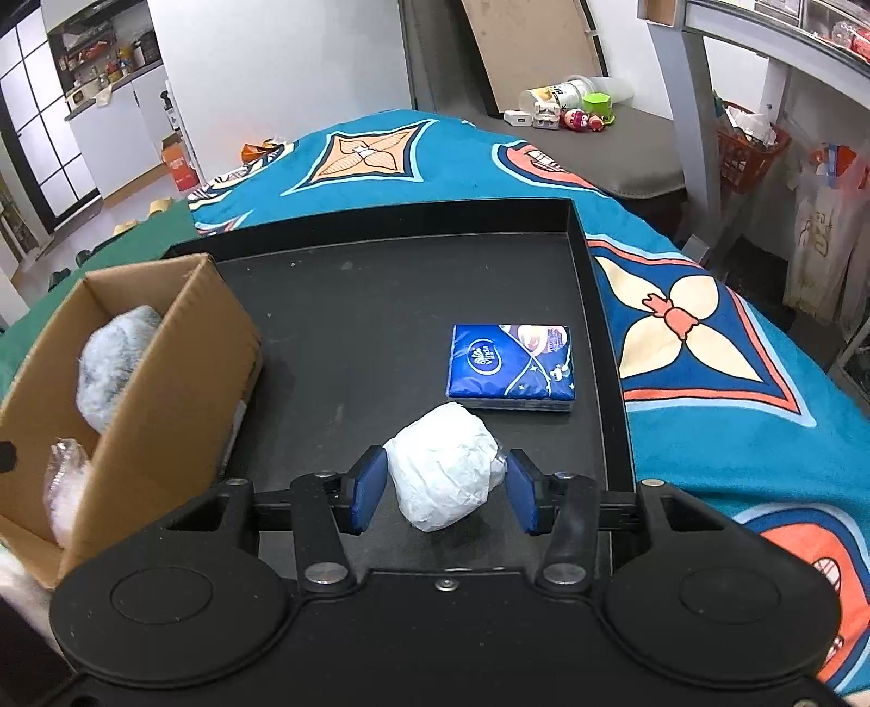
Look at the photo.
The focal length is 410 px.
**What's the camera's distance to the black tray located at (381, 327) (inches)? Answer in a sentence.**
The range from the camera to the black tray located at (381, 327) is 10.9 in.

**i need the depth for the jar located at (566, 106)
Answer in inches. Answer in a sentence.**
The distance between the lens and the jar located at (566, 106) is 23.5 in.

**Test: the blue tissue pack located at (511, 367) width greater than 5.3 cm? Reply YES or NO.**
YES

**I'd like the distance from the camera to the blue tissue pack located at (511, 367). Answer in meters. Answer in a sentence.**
The blue tissue pack located at (511, 367) sits 0.220 m from the camera.

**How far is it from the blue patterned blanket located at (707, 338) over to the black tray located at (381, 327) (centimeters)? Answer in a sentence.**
Measured point to point, the blue patterned blanket located at (707, 338) and the black tray located at (381, 327) are 23.1 cm apart.

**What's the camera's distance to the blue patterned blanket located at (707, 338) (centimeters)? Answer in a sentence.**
The blue patterned blanket located at (707, 338) lies at roughly 24.2 cm from the camera.

